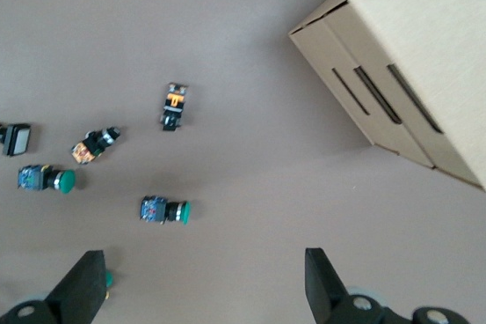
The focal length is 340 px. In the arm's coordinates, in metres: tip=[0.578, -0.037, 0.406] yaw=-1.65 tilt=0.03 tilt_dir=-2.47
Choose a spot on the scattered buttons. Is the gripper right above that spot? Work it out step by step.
Scattered buttons: pixel (164, 210)
Spot straight below the gripper: (213, 132)
Offset right in the image ≈ -0.082 m
Offset up in the image ≈ -0.127 m
Image right, in the arm's axes = (cos(yaw), sin(yaw)) = (cos(-1.65), sin(-1.65)) = (-0.079, -0.997)
Image up, in the arm's axes = (-sin(yaw), cos(yaw)) = (0.997, -0.079)
Move = offset right * image right + offset up * image up = -0.082 * (-0.079, -0.997) + (-0.127) * (0.997, -0.079) = (-0.120, 0.092) m
Target = tip + move = (0.578, -0.037) + (-0.120, 0.092) = (0.458, 0.055) m
Distance to move = sqrt((-0.120)^2 + 0.092^2) = 0.151 m
Lined up (within 0.02 m)? 0.151 >= 0.02, so no
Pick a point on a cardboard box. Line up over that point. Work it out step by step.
Cardboard box: pixel (419, 41)
Spot straight below the gripper: (213, 132)
Offset right in the image ≈ 0.194 m
Offset up in the image ≈ 0.119 m
Image right, in the arm's axes = (cos(yaw), sin(yaw)) = (cos(-1.65), sin(-1.65)) = (-0.079, -0.997)
Image up, in the arm's axes = (-sin(yaw), cos(yaw)) = (0.997, -0.079)
Move = offset right * image right + offset up * image up = 0.194 * (-0.079, -0.997) + 0.119 * (0.997, -0.079) = (0.103, -0.203) m
Target = tip + move = (0.578, -0.037) + (0.103, -0.203) = (0.681, -0.240) m
Distance to move = sqrt(0.103^2 + (-0.203)^2) = 0.228 m
Lined up to begin with (within 0.02 m)? 0.228 >= 0.02, so no
